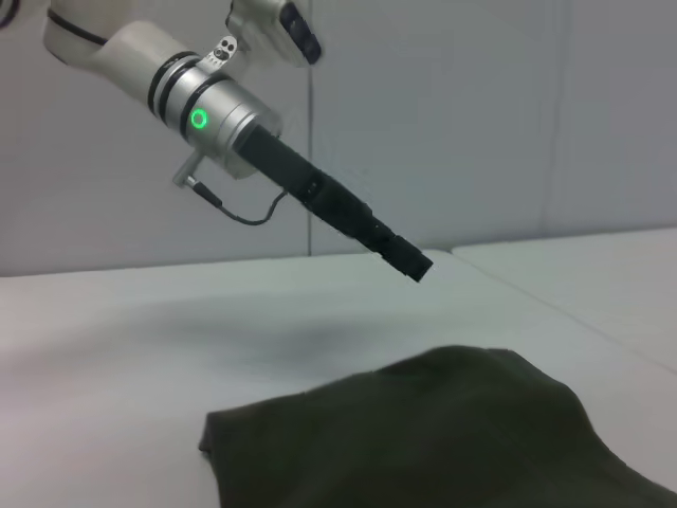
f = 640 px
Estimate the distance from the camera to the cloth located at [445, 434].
Approximately 0.452 meters.
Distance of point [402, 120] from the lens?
Approximately 0.917 meters.
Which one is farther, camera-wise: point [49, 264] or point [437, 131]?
Point [437, 131].
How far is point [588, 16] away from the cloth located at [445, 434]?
Approximately 0.766 meters.
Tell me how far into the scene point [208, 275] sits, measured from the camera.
Approximately 0.819 meters.
